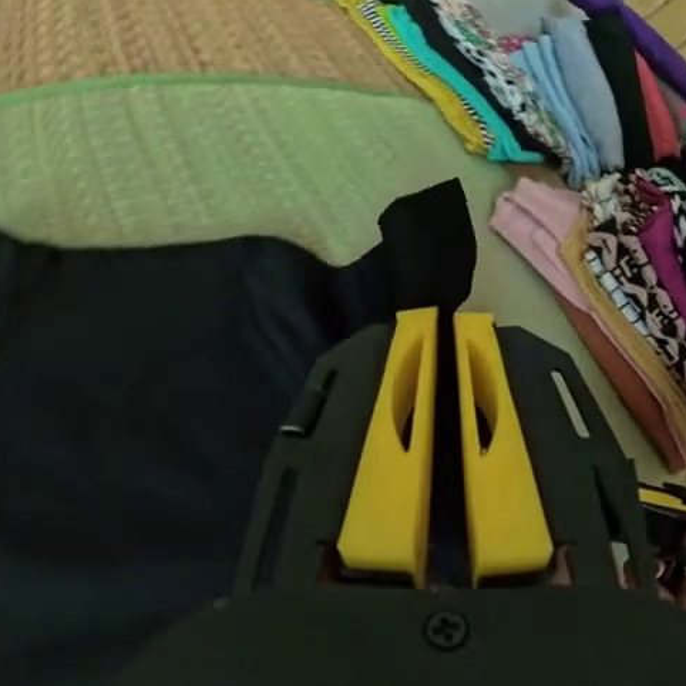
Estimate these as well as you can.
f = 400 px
depth at the green mat near [114, 160]: 248 millimeters
depth at point [217, 447]: 205 millimeters
depth at point [190, 319]: 228 millimeters
